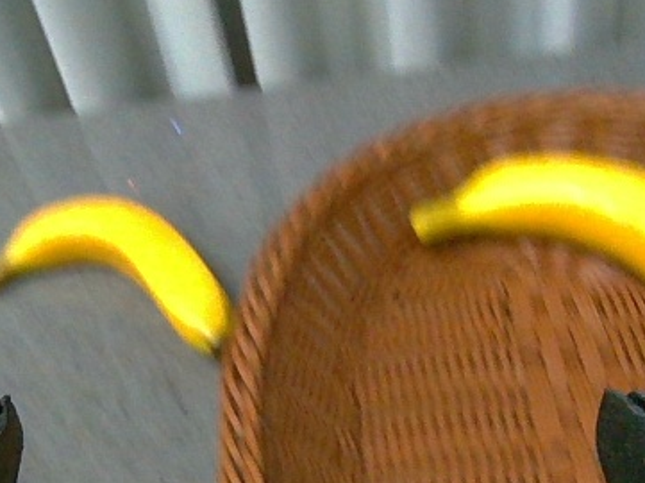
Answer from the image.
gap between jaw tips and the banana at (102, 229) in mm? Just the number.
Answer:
324
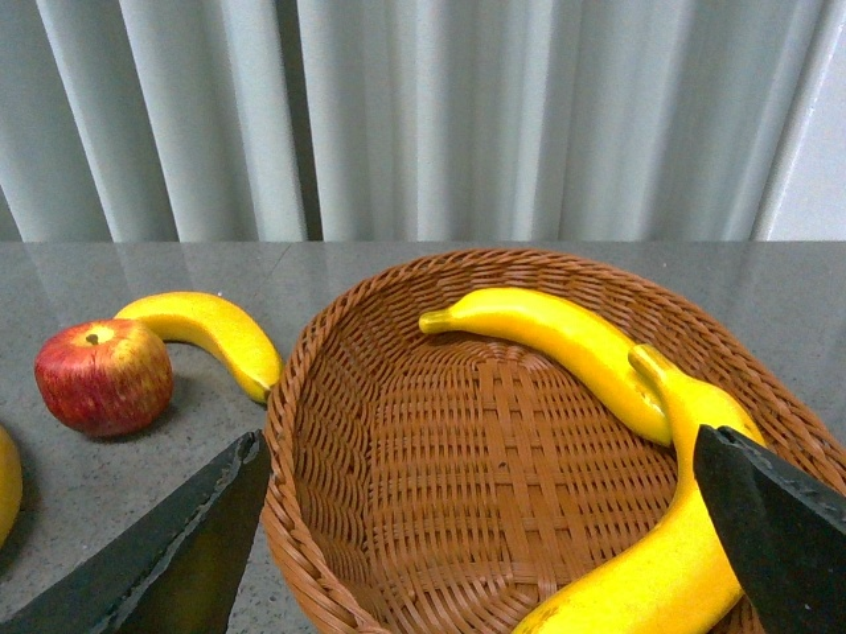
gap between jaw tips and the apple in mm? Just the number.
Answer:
284
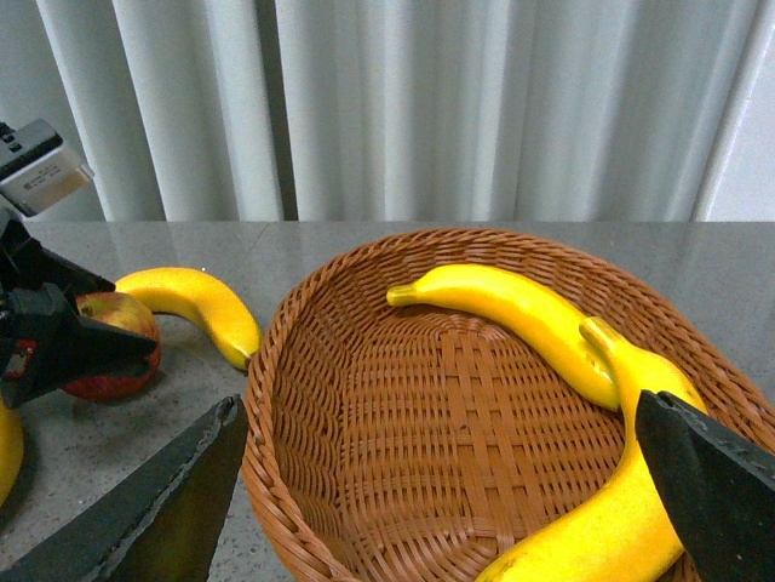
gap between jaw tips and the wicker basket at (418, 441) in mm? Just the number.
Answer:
192
